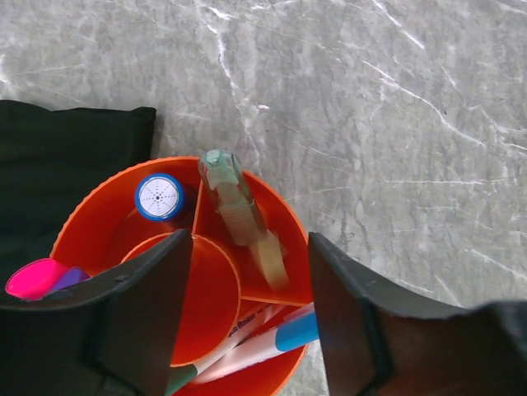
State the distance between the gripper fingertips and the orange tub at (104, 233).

roughly 11.2 centimetres

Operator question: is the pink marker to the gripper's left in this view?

Yes.

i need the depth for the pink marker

The camera is 14.7 centimetres from the pink marker.

